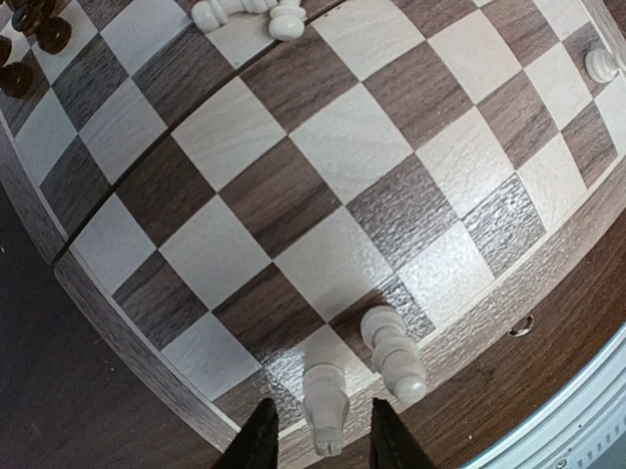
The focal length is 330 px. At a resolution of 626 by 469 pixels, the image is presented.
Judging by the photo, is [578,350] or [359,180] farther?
[578,350]

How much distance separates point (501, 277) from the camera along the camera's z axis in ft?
0.383

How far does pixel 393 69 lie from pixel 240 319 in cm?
10.3

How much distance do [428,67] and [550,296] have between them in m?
0.131

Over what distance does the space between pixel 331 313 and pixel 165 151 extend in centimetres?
8.2

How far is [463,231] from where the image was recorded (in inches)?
4.43

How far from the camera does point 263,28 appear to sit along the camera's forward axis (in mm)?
96

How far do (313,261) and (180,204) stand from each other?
50 mm

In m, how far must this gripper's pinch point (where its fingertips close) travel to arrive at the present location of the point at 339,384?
0.024

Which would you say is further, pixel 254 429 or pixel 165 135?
pixel 165 135

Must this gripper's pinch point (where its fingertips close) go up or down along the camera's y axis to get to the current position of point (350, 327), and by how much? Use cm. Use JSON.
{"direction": "up", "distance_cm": 2.2}

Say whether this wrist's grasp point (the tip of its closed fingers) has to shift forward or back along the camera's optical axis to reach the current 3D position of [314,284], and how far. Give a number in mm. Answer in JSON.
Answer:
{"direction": "forward", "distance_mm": 21}

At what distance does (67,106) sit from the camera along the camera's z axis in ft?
0.318

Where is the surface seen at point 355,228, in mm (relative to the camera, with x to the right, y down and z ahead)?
(11, -5, 111)

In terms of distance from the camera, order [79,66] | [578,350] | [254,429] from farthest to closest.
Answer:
[578,350] > [79,66] > [254,429]

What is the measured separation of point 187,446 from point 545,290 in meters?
0.203

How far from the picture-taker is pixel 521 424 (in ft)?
0.533

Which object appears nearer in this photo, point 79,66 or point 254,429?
point 254,429

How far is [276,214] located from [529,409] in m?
0.191

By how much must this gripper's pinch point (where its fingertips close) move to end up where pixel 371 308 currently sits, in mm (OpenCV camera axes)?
(17, -30, 23)

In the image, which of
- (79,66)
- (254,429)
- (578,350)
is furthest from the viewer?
(578,350)

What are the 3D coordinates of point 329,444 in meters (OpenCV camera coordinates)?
(0.002, 0.059, 0.085)

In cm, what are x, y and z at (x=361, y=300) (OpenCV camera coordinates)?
(1.4, 2.0, 11.6)

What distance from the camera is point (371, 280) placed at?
0.376 feet

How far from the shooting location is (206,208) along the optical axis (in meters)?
0.107

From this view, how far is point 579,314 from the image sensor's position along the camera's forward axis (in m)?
0.149

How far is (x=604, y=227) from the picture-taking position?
0.376 feet
